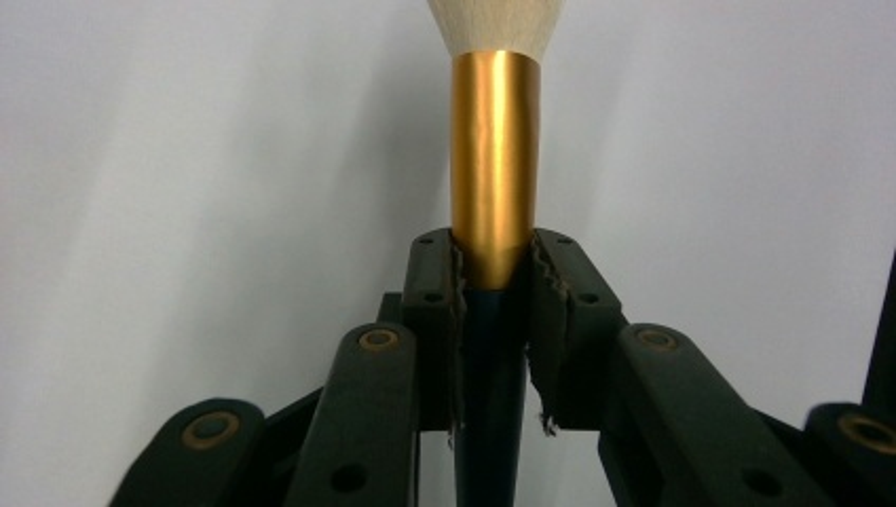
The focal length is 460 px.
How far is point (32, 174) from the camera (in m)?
0.158
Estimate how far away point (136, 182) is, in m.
0.157
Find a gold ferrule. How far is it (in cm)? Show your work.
Position in the image: (495, 77)
Opposite edges: (491, 288), (496, 52)
Span in the image = √((496 - 491)² + (288 - 52)²) = 236 px
True span ≈ 4.2 cm
Distance = focal length · true span / span in the image = 460 · 4.2 / 236 = 8.2 cm
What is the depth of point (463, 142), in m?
0.084
